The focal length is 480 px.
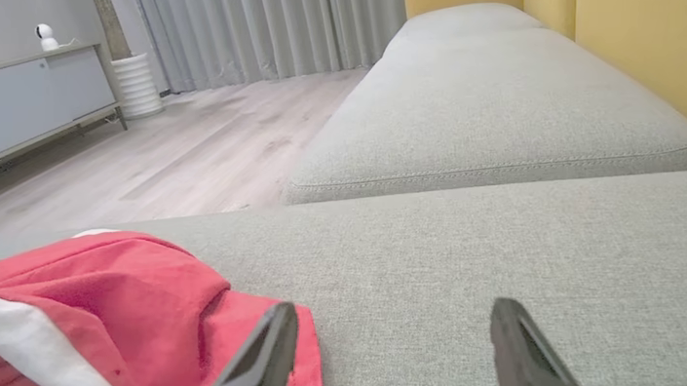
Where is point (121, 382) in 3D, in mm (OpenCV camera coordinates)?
(-98, 83, 208)

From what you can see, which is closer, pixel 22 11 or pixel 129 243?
pixel 129 243

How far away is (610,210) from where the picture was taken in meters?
0.328

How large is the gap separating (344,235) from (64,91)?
2.760 meters

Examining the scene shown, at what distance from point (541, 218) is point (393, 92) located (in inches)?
23.30

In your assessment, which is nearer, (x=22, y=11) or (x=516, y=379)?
(x=516, y=379)

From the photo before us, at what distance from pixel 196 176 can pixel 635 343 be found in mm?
1886

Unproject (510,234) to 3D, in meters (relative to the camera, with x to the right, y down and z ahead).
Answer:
(0.112, 0.027, 0.315)

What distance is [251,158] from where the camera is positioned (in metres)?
2.048

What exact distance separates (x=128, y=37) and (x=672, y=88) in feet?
11.807

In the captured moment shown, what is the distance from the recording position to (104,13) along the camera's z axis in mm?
3283

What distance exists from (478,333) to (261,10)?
3871 millimetres

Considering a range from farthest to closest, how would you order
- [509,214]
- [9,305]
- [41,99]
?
[41,99] > [509,214] > [9,305]

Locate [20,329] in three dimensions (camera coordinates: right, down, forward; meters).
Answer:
(-0.134, 0.057, 0.203)

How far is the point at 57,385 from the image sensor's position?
7.76 inches

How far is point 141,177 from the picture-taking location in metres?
2.061

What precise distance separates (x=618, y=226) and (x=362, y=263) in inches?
6.72

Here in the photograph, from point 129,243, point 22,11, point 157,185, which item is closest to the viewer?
point 129,243

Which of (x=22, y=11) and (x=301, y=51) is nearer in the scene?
(x=22, y=11)

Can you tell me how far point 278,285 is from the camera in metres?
0.304

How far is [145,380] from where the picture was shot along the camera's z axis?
0.220 metres

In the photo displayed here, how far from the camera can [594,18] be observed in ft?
3.927

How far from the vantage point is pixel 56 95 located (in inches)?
102.64
